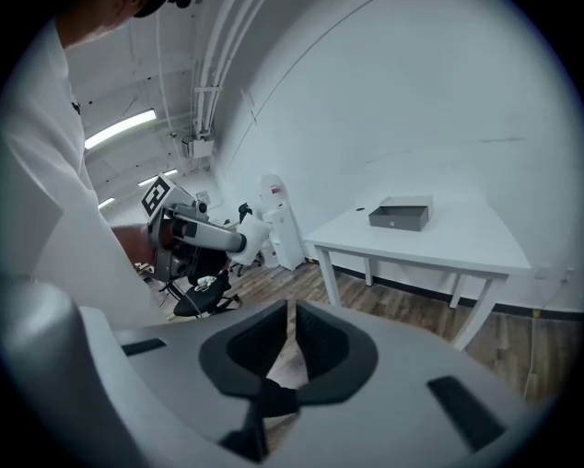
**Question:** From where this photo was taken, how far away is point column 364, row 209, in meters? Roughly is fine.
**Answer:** 0.9

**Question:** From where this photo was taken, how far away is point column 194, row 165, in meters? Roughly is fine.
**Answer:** 3.8

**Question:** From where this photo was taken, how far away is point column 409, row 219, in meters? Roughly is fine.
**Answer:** 0.4

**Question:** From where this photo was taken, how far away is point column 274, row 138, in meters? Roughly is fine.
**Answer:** 1.4

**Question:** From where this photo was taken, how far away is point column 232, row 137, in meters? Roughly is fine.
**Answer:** 2.2

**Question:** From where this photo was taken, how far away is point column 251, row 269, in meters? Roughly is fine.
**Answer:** 2.4

